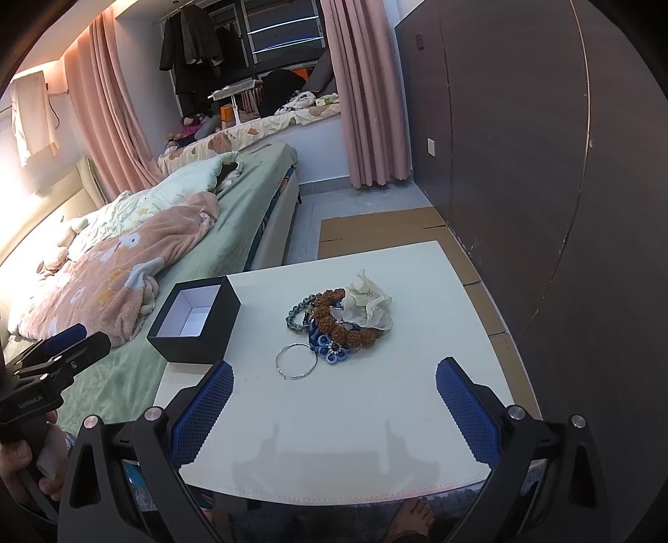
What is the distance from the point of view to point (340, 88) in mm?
1246

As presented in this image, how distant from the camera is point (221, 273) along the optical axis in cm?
56.3

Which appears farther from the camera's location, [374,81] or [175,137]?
[175,137]

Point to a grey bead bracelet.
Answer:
(297, 315)

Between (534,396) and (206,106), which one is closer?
(534,396)

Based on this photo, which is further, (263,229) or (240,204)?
(263,229)

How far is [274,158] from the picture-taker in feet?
3.92

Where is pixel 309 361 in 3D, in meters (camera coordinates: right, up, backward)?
(-0.030, -0.090, -0.300)

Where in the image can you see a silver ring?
(297, 360)

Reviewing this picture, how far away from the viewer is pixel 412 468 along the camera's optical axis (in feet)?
0.60

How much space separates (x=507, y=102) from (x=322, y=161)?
55.72 inches

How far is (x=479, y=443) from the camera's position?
62mm

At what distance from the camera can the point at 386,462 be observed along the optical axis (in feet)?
0.64

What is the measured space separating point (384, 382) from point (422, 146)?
1515mm

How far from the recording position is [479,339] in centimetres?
26.4

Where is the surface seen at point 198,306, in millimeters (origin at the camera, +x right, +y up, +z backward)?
(-237, -35, -402)

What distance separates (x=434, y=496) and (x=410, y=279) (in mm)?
289

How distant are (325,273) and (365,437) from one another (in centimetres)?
26.5

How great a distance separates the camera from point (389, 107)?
51.94 inches
